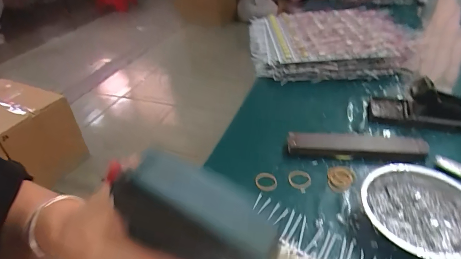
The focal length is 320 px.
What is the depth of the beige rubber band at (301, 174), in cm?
44.3
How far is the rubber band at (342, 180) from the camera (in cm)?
43.8
